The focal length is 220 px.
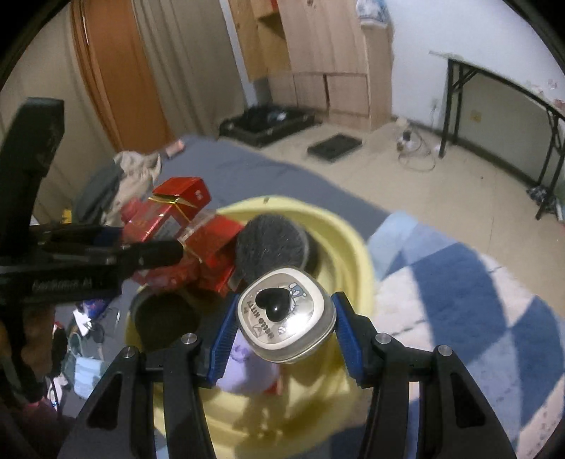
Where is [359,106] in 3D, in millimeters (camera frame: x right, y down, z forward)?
(578, -938, 1401)

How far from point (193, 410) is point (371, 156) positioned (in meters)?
1.424

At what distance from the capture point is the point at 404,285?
188 mm

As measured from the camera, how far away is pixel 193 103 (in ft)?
5.144

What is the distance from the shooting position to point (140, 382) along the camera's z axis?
0.167ft

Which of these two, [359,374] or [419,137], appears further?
[419,137]

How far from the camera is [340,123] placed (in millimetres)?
1632

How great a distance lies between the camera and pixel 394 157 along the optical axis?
3.936ft

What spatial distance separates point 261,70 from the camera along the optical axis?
167.0 centimetres

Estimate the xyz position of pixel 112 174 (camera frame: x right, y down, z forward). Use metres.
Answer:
(-0.439, -0.151, 0.431)

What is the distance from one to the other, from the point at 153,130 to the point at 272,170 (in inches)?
64.95

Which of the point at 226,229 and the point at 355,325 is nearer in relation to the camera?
the point at 355,325

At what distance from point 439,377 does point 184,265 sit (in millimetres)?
189

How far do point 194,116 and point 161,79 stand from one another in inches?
19.30

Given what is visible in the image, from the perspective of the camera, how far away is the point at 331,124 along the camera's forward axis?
169.5cm

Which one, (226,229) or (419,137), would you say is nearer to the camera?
(226,229)

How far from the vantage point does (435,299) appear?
0.549 feet

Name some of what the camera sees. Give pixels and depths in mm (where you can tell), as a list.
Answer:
- small silver tin (286, 317): 96 mm
- blue-and-white checked blanket (459, 300): 157 mm
- purple plush toy (247, 367)
